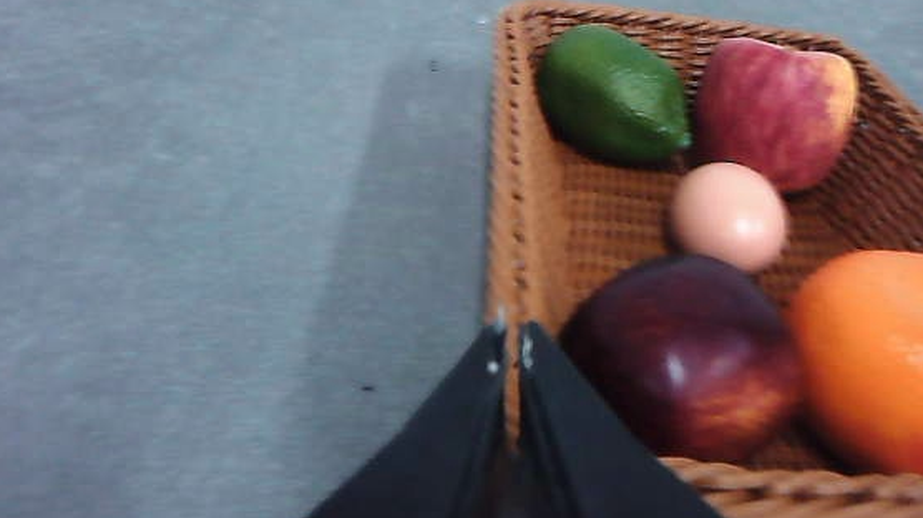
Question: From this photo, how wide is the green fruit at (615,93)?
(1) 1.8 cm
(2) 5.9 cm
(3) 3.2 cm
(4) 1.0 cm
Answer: 2

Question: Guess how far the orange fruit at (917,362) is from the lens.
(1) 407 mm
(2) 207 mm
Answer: 2

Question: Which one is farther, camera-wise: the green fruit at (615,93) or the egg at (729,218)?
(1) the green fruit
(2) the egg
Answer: 1

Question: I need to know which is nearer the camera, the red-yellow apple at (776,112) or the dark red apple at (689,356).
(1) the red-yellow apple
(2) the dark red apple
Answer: 2

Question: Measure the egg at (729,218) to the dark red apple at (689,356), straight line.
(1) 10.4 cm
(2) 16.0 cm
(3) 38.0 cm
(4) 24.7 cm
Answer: 1

